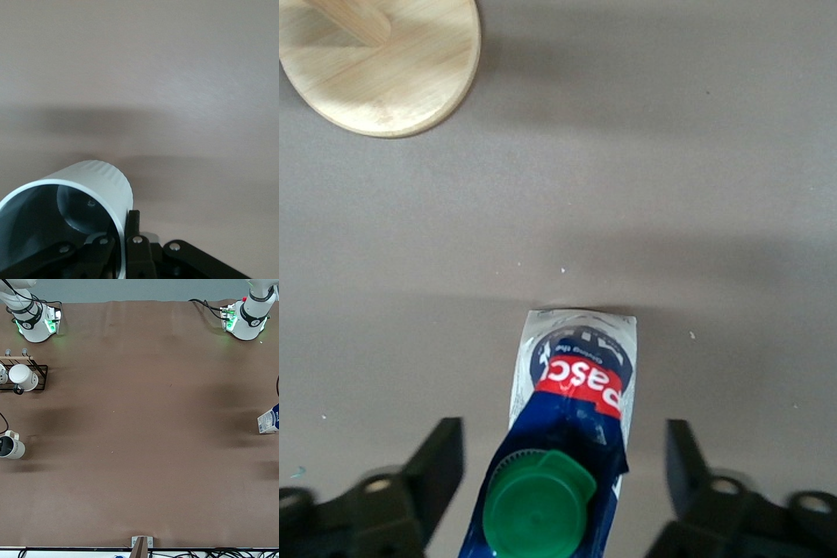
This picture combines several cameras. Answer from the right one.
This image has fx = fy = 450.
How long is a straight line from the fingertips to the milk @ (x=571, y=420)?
29mm.

